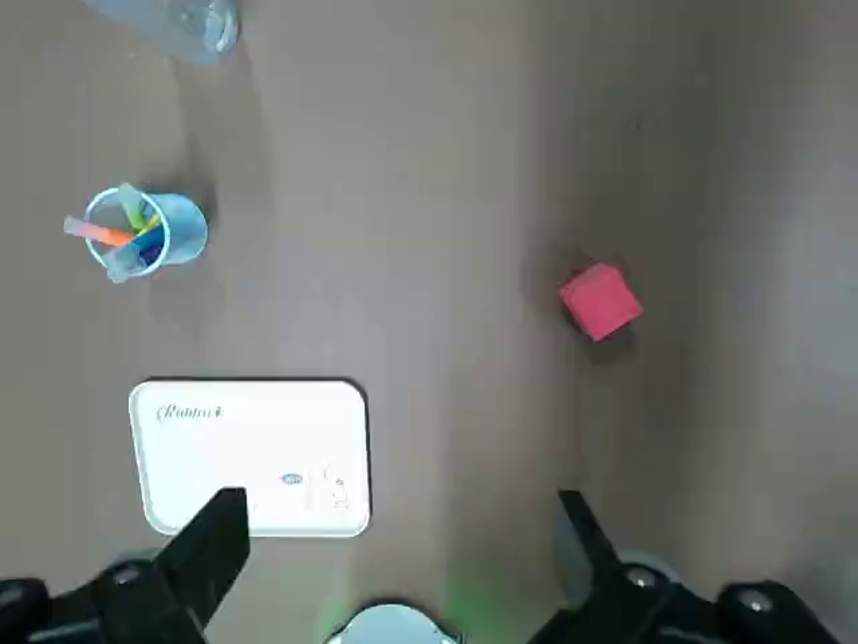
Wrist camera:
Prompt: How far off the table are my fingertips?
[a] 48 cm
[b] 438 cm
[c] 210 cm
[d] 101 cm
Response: a

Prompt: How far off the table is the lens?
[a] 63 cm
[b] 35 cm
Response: a

